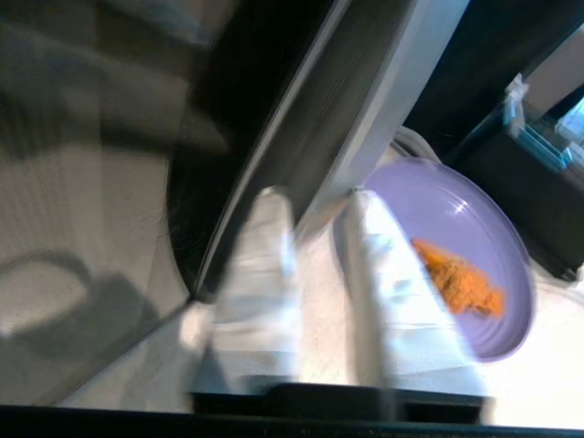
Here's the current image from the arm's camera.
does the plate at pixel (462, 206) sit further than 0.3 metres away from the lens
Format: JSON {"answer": true}
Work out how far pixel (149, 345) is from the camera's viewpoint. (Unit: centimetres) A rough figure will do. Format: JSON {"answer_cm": 25}
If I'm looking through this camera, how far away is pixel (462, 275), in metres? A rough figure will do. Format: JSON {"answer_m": 0.34}
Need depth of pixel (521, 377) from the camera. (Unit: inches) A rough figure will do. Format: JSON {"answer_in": 14}
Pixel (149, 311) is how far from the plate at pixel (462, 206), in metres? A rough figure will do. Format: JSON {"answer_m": 0.31}
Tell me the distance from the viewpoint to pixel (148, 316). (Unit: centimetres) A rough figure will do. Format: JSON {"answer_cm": 26}
